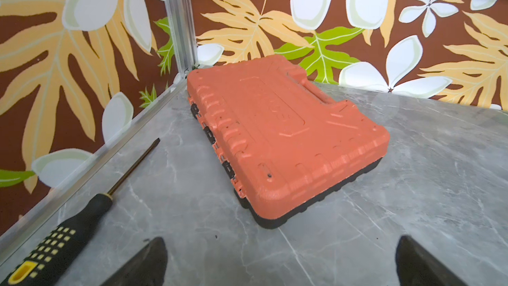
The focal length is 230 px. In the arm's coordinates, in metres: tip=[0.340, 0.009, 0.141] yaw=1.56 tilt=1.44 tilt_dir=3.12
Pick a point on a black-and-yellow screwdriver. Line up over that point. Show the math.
Black-and-yellow screwdriver: at (56, 245)
Going straight down, the gripper lands: below the picture
Offset right in the picture: about -0.180 m
Offset up in the picture: about 0.054 m
Picture right, in the arm's axes = (cos(yaw), sin(yaw)) = (cos(1.56), sin(1.56)) = (0.011, 1.000)
Picture up, in the arm's axes = (-sin(yaw), cos(yaw)) = (-1.000, 0.011)
Move = offset right * picture right + offset up * picture up = -0.180 * (0.011, 1.000) + 0.054 * (-1.000, 0.011) = (-0.056, -0.179) m
Target = tip + move = (0.340, 0.009) + (-0.056, -0.179) = (0.284, -0.170) m
Distance to move = sqrt((-0.056)^2 + (-0.179)^2) = 0.188 m
Lined up already (within 0.02 m)? 0.188 >= 0.02, so no
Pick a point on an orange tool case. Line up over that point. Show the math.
Orange tool case: at (284, 137)
Going straight down, the gripper lands: below the picture
Offset right in the picture: about 0.009 m
Offset up in the picture: about 0.158 m
Picture right, in the arm's axes = (cos(yaw), sin(yaw)) = (cos(1.56), sin(1.56)) = (0.011, 1.000)
Picture up, in the arm's axes = (-sin(yaw), cos(yaw)) = (-1.000, 0.011)
Move = offset right * picture right + offset up * picture up = 0.009 * (0.011, 1.000) + 0.158 * (-1.000, 0.011) = (-0.158, 0.011) m
Target = tip + move = (0.340, 0.009) + (-0.158, 0.011) = (0.182, 0.020) m
Distance to move = sqrt((-0.158)^2 + 0.011^2) = 0.158 m
Lined up already (within 0.02 m)? 0.158 >= 0.02, so no
